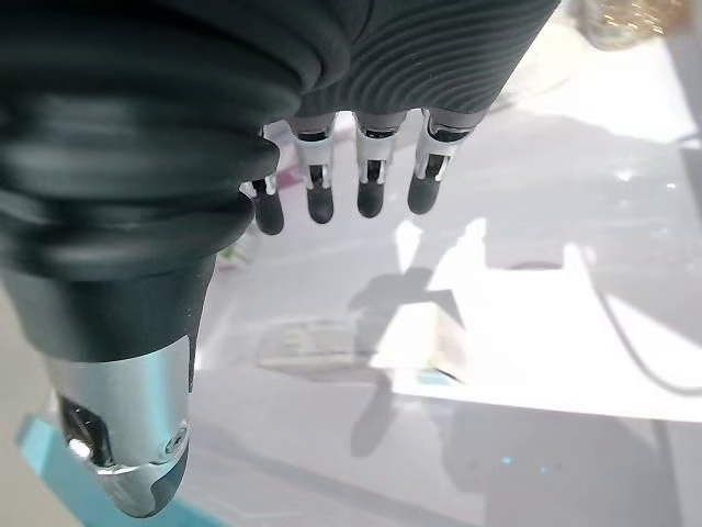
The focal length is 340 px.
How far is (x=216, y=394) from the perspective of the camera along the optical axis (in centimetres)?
29.4

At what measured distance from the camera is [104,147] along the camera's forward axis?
0.04m

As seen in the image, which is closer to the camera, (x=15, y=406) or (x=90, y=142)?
(x=90, y=142)

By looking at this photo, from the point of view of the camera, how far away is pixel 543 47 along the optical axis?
0.24 meters

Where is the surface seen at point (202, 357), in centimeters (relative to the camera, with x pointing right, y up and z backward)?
(-13.9, -8.6, -32.6)

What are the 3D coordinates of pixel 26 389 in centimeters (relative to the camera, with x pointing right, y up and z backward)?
(-44.6, -16.8, -46.7)

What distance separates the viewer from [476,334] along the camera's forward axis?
0.20m

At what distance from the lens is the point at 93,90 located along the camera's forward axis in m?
0.03

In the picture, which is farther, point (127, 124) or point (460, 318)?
point (460, 318)

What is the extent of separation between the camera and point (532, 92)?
254mm

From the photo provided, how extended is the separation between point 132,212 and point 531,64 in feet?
0.98

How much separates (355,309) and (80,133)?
228mm

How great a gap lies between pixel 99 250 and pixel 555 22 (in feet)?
0.96

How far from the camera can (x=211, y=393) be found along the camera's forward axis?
0.30 m

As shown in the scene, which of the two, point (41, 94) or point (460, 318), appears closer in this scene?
point (41, 94)

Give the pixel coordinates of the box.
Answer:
(316, 344)

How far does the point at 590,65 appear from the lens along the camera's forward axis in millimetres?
232
